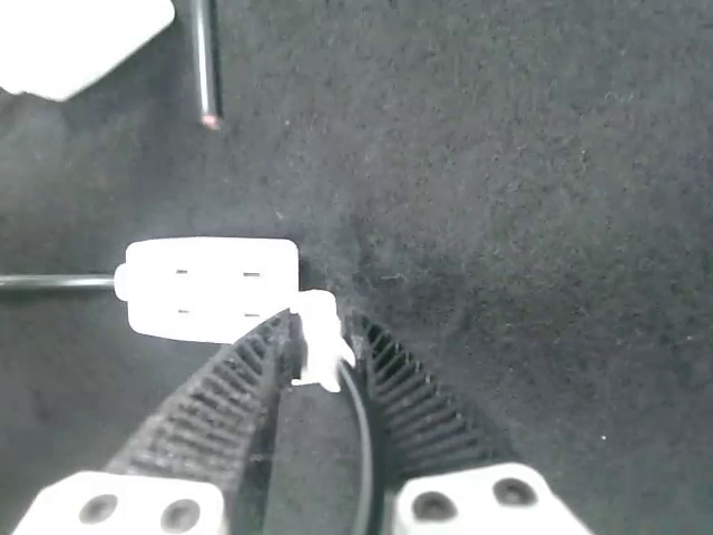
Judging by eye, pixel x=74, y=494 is 7.4 centimetres from the camera.
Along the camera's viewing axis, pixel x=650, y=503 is 15.6 centimetres out.
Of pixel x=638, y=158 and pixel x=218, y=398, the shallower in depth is pixel x=218, y=398.
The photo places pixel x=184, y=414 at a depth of 9.1 centimetres.
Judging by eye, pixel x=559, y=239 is 15.1 centimetres from the camera.
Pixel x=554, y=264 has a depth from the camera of 15.2 centimetres.
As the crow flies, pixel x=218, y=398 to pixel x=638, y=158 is 13.1 centimetres.
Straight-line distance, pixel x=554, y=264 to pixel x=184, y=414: 11.2 centimetres.
